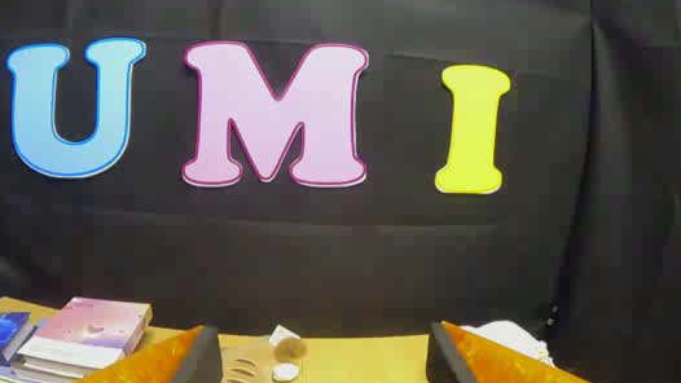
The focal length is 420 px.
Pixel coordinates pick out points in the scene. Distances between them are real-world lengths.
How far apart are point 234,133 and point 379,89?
0.299m

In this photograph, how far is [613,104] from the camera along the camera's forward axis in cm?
84.9

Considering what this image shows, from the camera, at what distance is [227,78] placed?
762mm

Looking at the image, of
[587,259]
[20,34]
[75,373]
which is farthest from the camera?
[587,259]

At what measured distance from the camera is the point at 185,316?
82.4cm

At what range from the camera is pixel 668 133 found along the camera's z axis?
713 mm

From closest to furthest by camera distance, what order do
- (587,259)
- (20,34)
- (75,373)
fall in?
(75,373), (20,34), (587,259)

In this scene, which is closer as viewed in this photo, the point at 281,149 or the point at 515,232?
the point at 281,149

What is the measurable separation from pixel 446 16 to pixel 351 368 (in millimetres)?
805

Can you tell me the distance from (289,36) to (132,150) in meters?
0.400

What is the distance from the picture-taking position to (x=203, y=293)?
0.820 meters

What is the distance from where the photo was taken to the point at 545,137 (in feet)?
2.920

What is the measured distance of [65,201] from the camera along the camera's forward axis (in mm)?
753

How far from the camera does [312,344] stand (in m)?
0.746

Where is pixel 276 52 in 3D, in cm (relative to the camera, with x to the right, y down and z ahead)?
(-12.3, -30.5, 76.8)

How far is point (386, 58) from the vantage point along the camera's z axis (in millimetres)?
803

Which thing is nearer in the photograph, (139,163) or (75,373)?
(75,373)

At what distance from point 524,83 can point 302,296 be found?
71.6 centimetres

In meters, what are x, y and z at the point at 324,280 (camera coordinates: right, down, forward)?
(-0.032, 0.207, 0.846)

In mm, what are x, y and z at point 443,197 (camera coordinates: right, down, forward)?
(214, 16, 866)

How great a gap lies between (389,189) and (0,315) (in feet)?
2.704

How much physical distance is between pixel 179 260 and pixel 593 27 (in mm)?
1162
